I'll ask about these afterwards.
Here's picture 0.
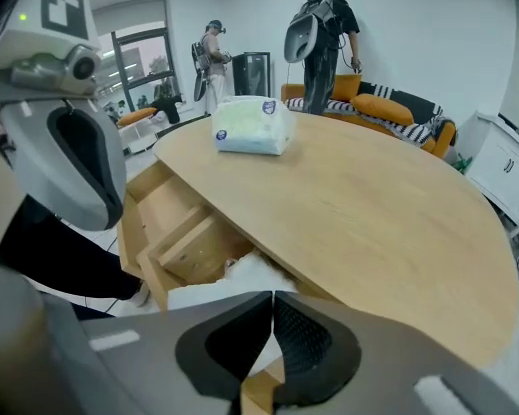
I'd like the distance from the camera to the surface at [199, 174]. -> 23.6 cm
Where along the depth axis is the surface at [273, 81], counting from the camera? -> 203.4 cm
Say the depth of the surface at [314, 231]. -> 13.5 cm
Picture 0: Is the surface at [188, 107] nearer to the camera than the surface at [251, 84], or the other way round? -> the surface at [251, 84]
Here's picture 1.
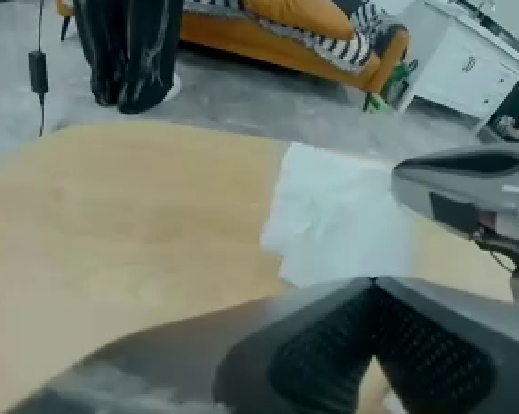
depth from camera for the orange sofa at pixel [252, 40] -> 111.8 cm
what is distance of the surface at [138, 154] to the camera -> 31.2 cm
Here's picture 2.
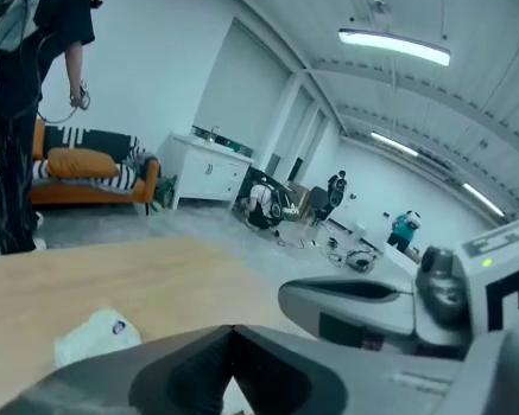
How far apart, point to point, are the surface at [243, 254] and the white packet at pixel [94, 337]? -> 149.0 cm
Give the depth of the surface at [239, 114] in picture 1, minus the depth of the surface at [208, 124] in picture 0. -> 66.4 cm
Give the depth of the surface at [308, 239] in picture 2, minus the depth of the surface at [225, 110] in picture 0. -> 262.0 cm
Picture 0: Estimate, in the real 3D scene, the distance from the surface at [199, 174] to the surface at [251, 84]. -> 253.5 cm
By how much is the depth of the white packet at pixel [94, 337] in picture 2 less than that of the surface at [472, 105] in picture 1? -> 138.6 cm
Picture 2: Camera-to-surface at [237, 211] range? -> 262.4 cm
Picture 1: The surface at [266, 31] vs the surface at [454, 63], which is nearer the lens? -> the surface at [266, 31]
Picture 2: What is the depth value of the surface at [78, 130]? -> 109.0 cm
